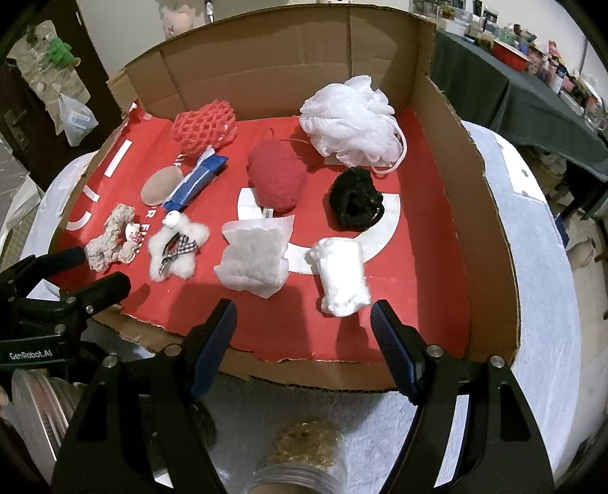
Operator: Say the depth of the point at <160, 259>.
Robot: 15.7 centimetres
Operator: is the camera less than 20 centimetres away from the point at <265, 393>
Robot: yes
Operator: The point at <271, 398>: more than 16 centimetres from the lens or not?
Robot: no
